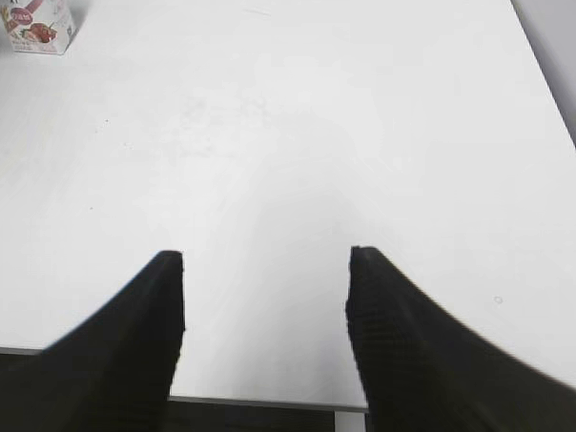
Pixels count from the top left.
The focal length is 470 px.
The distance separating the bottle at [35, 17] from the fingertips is 17.2 inches.
